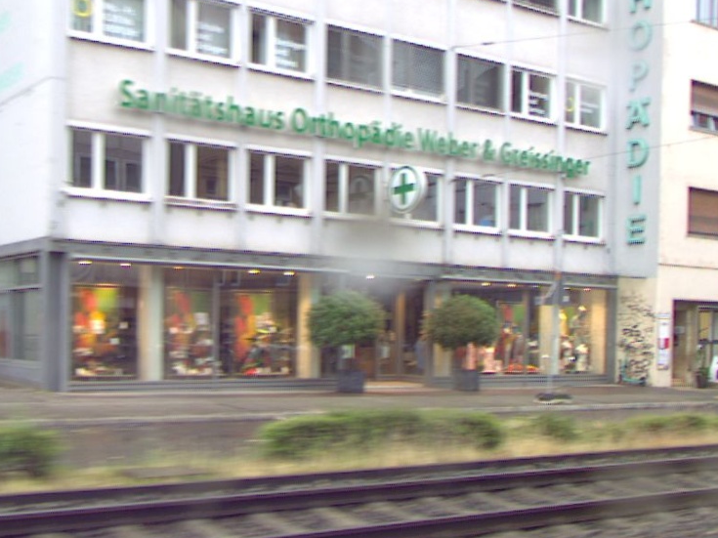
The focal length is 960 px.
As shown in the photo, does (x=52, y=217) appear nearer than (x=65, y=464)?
No

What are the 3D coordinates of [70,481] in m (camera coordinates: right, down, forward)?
(-2.54, 1.81, 8.14)

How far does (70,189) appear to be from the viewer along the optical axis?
2055 centimetres

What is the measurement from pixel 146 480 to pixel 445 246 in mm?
20181

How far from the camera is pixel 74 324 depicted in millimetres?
20895

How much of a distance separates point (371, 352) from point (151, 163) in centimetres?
884

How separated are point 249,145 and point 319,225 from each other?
2.77 meters

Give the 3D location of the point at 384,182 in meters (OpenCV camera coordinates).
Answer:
(0.57, -2.19, 26.28)

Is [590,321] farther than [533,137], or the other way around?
[590,321]

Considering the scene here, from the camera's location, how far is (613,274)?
32.5 m

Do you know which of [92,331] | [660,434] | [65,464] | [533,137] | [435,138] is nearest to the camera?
[65,464]

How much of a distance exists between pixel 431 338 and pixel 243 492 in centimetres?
1971

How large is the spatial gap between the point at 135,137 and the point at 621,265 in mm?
15971

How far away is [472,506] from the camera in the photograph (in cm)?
884

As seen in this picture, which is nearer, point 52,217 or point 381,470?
point 381,470

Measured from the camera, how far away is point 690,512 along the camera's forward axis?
28.7 ft

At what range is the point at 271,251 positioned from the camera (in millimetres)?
23835

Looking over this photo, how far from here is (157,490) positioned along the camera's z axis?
8.37 meters

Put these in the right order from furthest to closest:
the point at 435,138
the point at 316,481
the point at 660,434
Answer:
the point at 435,138 > the point at 660,434 > the point at 316,481

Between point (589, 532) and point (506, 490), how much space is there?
2213 millimetres

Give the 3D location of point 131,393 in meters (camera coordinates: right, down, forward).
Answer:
(-4.58, 2.40, 18.87)

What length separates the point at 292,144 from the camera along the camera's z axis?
24603 millimetres

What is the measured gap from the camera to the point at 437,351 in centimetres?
2776
